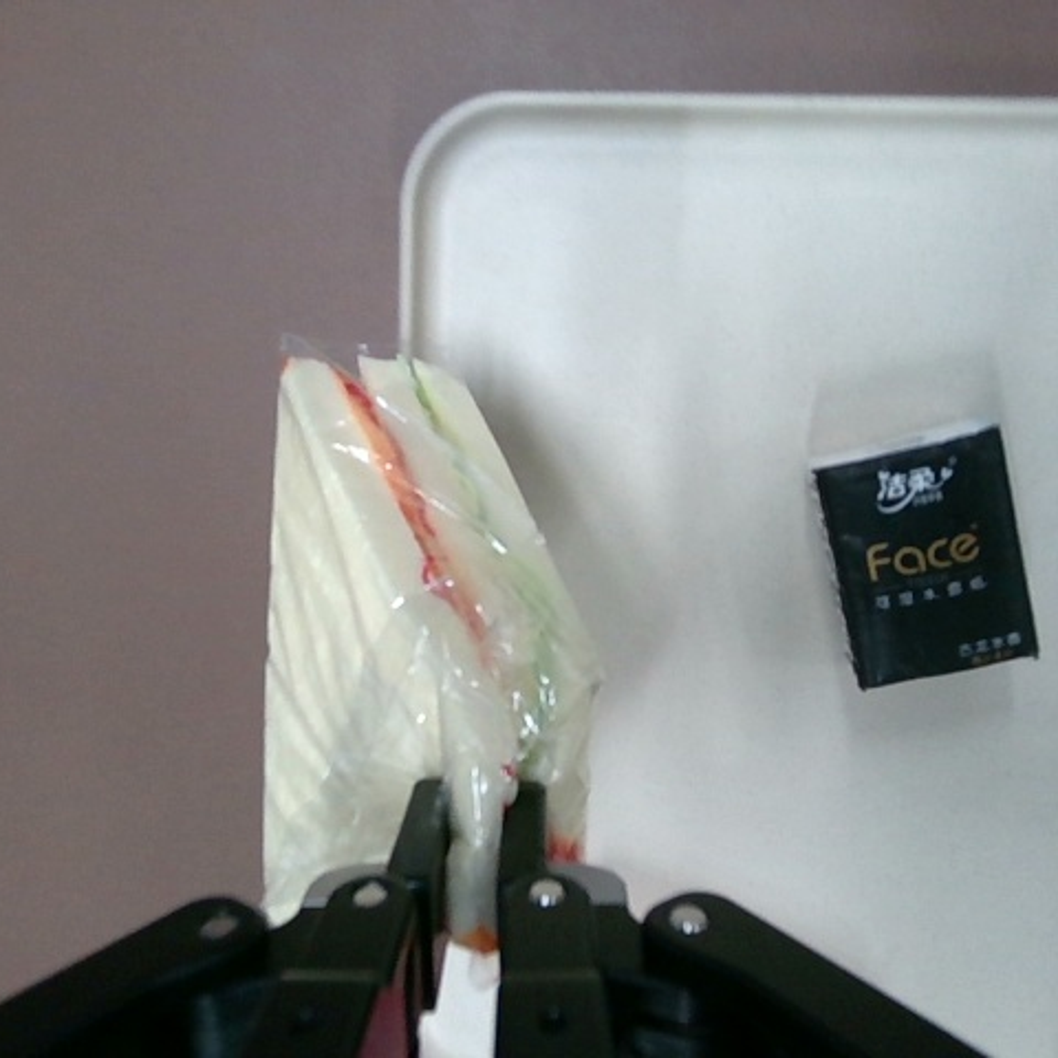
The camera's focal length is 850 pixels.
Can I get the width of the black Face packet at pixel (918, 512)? About 2.0 in
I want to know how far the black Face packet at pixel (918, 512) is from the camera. About 9.5 in
